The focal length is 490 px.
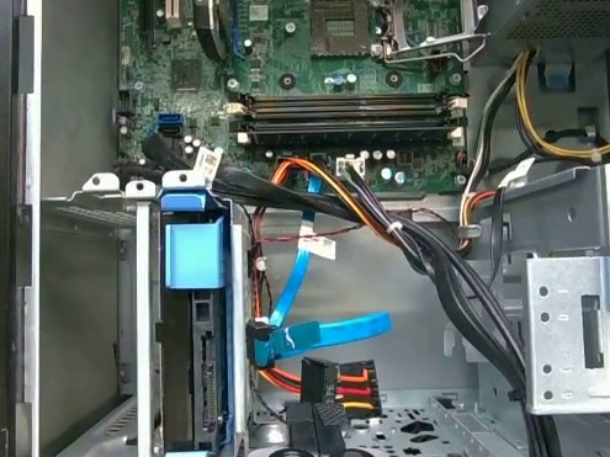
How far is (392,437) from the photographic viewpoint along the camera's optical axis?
0.936 feet

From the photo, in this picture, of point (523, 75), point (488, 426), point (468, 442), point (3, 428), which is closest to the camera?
point (3, 428)

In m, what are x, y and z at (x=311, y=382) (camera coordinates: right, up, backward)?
(0.002, -0.055, -0.174)

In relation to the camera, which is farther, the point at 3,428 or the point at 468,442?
the point at 468,442

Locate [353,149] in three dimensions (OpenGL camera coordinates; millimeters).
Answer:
(32, 54, -337)

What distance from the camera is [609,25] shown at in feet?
1.011

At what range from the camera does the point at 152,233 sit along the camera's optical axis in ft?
0.666

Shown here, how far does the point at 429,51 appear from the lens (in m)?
0.346

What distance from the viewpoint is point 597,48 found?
34.0cm

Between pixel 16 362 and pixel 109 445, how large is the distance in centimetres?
6.7

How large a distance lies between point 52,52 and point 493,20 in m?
0.262

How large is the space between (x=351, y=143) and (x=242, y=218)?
12.4 cm

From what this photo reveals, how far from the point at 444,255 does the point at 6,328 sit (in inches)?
8.22

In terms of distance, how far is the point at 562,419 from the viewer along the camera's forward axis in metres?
0.223

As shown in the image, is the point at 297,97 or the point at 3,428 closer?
the point at 3,428

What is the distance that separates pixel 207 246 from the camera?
19.7 centimetres

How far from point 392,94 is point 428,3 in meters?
0.073

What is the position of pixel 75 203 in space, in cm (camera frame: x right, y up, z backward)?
(-9.8, 1.1, -20.5)

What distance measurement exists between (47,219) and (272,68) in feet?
0.612

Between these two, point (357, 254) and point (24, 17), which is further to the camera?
point (357, 254)

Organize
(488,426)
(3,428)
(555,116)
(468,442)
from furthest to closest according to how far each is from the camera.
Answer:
1. (555,116)
2. (488,426)
3. (468,442)
4. (3,428)

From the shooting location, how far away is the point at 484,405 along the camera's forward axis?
0.331 meters

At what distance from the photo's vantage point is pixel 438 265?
0.264 m
